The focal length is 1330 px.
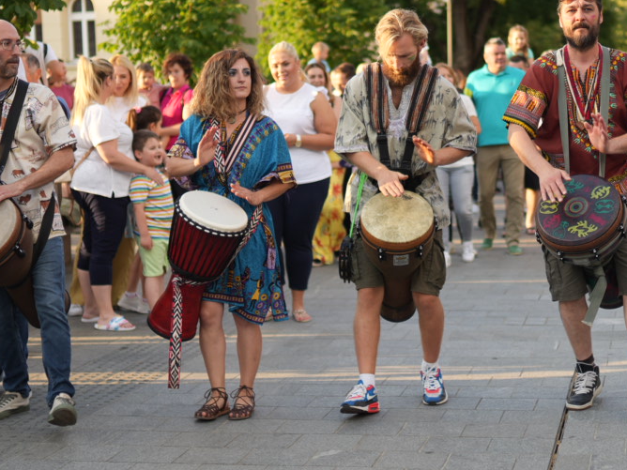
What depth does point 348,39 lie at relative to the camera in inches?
1367

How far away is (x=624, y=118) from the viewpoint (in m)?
6.22

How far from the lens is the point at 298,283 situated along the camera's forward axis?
9.89 meters

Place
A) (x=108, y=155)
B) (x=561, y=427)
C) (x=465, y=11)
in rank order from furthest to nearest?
(x=465, y=11)
(x=108, y=155)
(x=561, y=427)

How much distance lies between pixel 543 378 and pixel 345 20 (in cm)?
2805

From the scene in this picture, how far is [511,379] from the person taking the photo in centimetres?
727

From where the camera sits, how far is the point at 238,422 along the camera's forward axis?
6540mm

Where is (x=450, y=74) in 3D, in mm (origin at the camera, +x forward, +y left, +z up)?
(15359, -1588, 1866)

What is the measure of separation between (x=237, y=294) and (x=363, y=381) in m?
0.75

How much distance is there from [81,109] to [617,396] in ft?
16.2

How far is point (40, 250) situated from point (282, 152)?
1.30m

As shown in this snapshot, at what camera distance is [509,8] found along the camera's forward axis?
40.8 metres

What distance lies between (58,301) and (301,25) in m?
28.3

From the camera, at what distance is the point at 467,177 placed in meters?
13.5

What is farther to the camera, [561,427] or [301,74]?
[301,74]

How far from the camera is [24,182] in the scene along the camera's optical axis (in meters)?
6.63

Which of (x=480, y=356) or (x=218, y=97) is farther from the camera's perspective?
(x=480, y=356)

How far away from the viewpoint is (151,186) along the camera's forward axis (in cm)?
1003

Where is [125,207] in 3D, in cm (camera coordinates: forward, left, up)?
(1002, 139, 20)

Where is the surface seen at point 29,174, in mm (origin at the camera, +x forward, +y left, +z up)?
(6762, 1408, 306)

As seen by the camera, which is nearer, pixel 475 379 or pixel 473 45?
pixel 475 379

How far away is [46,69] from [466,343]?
495cm

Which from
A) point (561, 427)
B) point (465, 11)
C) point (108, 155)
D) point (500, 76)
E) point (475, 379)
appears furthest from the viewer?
point (465, 11)
